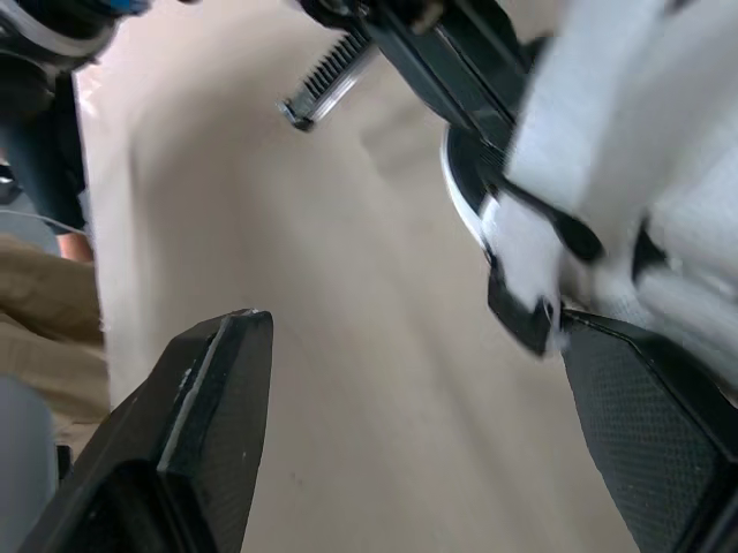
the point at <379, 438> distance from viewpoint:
5.6 inches
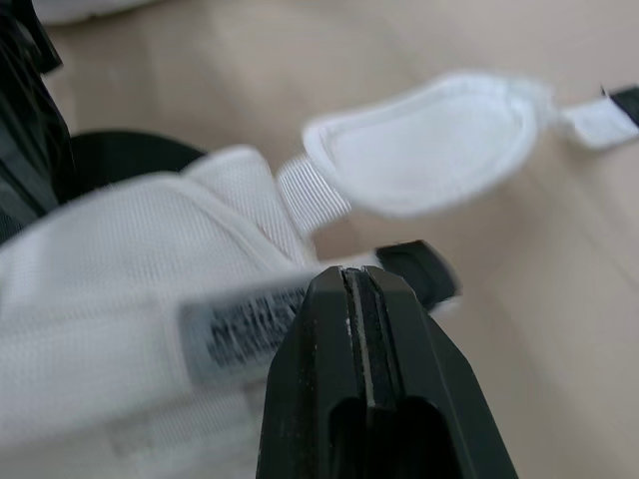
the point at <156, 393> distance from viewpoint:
3.3 inches
